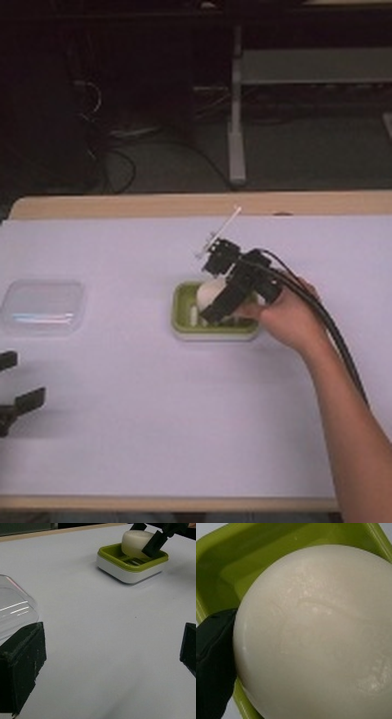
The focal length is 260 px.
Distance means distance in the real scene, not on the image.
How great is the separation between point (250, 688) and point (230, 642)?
0.015 m

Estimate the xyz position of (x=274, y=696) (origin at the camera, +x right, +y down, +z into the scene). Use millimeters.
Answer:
(-5, 20, 71)

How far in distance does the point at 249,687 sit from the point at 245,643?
1.3cm

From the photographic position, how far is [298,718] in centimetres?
6.9

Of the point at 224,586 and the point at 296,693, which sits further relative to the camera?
the point at 224,586

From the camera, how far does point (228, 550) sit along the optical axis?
0.126 m

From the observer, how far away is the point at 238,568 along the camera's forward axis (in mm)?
138

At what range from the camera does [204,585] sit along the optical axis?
124mm

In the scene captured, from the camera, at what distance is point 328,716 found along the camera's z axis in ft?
0.217

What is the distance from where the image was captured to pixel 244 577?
0.142 m

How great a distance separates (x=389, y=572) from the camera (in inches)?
2.85

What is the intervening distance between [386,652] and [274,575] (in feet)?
0.122

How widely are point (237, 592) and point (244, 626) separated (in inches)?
2.84

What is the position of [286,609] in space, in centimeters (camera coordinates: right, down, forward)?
(-0.2, -0.3, 7.2)

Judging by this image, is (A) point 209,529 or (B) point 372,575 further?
(A) point 209,529

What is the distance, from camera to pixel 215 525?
0.159 metres

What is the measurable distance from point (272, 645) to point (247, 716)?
0.168 feet

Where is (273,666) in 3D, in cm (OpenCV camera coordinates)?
(-0.5, 1.2, 7.0)

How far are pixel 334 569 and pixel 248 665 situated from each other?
3.6 centimetres

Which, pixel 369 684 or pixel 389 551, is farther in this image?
pixel 389 551

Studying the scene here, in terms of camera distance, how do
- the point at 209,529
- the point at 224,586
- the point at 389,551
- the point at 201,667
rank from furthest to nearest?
the point at 209,529 → the point at 224,586 → the point at 389,551 → the point at 201,667

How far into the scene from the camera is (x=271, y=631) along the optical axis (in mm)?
72

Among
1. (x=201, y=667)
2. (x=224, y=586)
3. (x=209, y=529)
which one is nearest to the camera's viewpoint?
(x=201, y=667)
